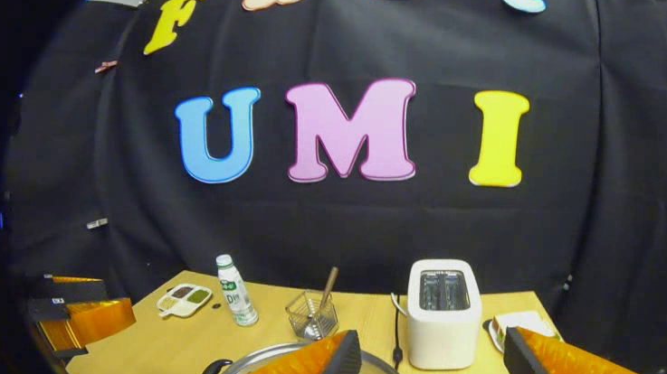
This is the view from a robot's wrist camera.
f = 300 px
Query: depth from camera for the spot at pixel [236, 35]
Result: Approximately 86.1 cm.
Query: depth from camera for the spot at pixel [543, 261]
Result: Approximately 75.6 cm.
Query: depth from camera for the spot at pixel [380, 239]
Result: Approximately 86.0 cm.
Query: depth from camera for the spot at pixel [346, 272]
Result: Approximately 90.7 cm.
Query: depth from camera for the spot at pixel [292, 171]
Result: Approximately 88.5 cm.
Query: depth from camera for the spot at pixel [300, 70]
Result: Approximately 83.8 cm.
